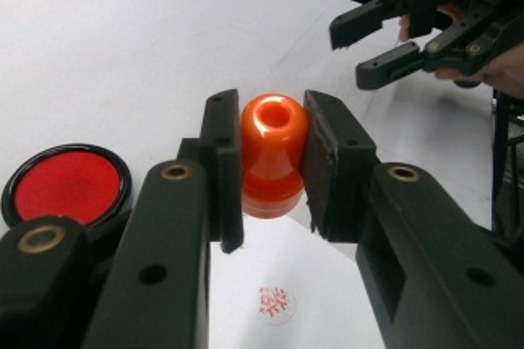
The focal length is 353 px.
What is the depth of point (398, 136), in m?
0.291
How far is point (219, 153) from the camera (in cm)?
7.9
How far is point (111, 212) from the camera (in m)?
0.193
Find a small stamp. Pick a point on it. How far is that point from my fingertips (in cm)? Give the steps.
Where the fingertips would meet: at (262, 138), depth ≈ 10.8 cm
Small stamp: at (272, 155), depth ≈ 10.0 cm
Ahead = object depth - fingertip depth = 10.0 - 10.8 = -0.8 cm
Right of the fingertips ≈ 0.3 cm
Down from the fingertips ≈ 0.5 cm
Straight-line distance = √(ahead² + right² + down²) = √((-0.8)² + 0.3² + 0.5²) = 1.0 cm
